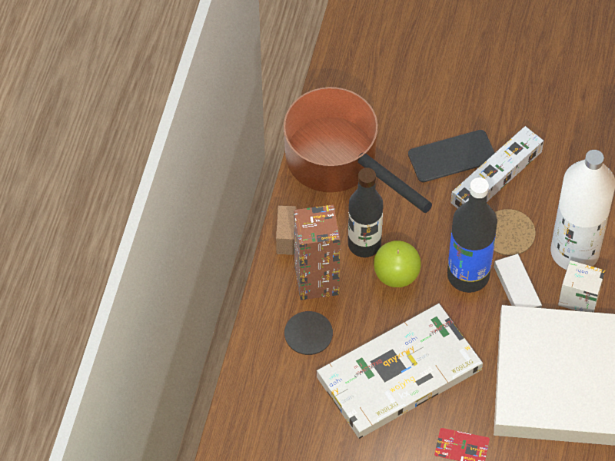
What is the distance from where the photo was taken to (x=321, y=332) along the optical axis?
374.8cm

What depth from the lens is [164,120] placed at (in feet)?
12.43

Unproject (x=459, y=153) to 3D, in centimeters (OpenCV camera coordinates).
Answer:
(27.9, -14.2, 393.0)

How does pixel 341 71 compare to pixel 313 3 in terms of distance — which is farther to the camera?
pixel 313 3

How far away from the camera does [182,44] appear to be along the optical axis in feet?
16.81

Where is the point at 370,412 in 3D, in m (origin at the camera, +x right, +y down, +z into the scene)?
(0.108, 0.310, 3.643)

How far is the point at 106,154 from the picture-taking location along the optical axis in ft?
16.30

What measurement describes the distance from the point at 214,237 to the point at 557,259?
93.8cm

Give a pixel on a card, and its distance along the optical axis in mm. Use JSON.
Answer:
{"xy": [461, 446], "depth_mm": 3640}

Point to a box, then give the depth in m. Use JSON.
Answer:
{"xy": [317, 252], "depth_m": 3.647}

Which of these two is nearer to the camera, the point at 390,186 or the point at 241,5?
the point at 390,186

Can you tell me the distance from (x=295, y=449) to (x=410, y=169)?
0.60 m

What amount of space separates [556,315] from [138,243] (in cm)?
73.7

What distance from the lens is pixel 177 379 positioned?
438.9 cm

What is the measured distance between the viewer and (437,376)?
3.68 m

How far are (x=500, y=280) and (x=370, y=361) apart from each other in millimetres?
292

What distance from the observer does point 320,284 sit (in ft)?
12.29

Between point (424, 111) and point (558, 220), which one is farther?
point (424, 111)

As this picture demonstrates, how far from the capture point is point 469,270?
372.2 cm
